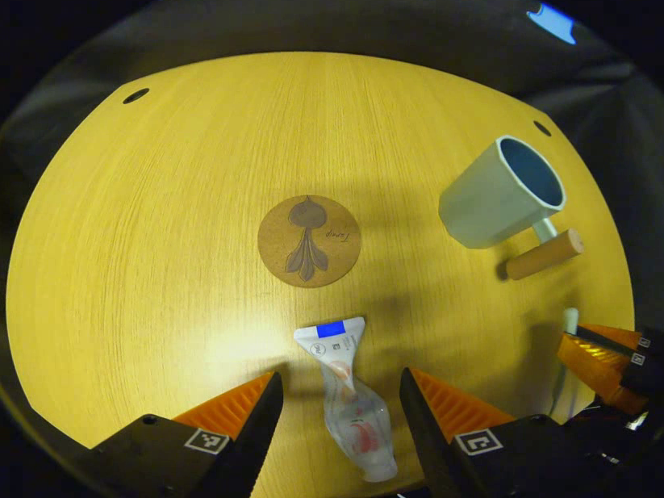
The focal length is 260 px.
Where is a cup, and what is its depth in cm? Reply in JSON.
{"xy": [504, 195], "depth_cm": 14.7}
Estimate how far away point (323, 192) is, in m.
0.225
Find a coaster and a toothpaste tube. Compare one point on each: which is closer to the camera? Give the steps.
Coaster: pixel (307, 228), depth: about 21.1 cm
Toothpaste tube: pixel (357, 424), depth: about 14.4 cm
Compare the depths: 14.4 < 21.1
Closer: toothpaste tube
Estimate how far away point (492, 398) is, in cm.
19.4
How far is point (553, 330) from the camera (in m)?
0.231
